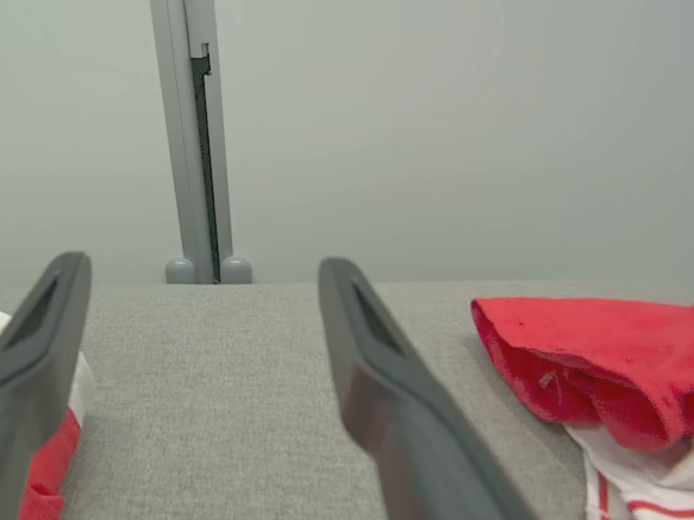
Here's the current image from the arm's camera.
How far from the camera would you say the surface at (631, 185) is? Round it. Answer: Relative to the camera, the surface at (631, 185) sits at a depth of 70 centimeters.
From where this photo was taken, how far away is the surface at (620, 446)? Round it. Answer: The distance between the lens and the surface at (620, 446) is 28 centimeters.
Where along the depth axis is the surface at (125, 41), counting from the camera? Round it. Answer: As far as I can tell, the surface at (125, 41) is 59 centimeters from the camera.
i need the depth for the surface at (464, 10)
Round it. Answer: From where the picture was taken, the surface at (464, 10) is about 60 centimeters away.
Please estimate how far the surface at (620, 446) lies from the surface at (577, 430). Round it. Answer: The real-world distance between the surface at (620, 446) and the surface at (577, 430) is approximately 2 centimeters.
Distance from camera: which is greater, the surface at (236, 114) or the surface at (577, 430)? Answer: Of the surface at (236, 114) and the surface at (577, 430), the one farther from the camera is the surface at (236, 114).
